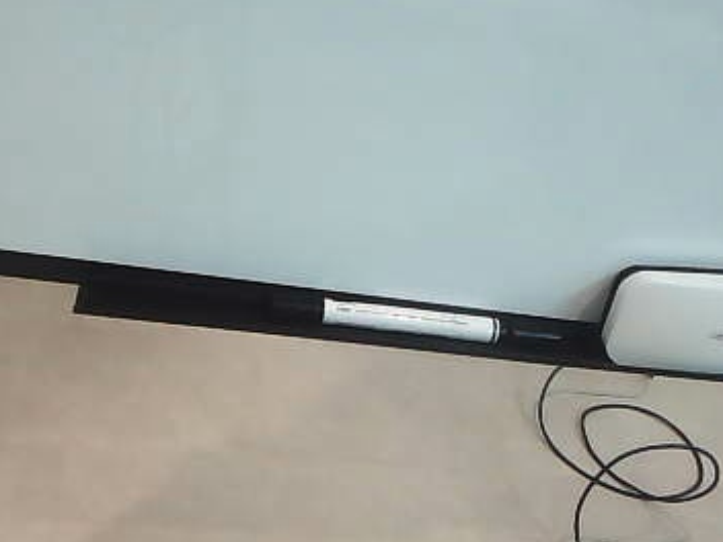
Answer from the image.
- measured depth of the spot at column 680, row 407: 1.786 m
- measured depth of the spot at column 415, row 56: 0.482 m
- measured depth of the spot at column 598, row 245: 0.556 m
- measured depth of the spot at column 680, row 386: 1.851 m
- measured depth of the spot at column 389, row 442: 1.506 m
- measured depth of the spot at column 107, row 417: 1.409 m
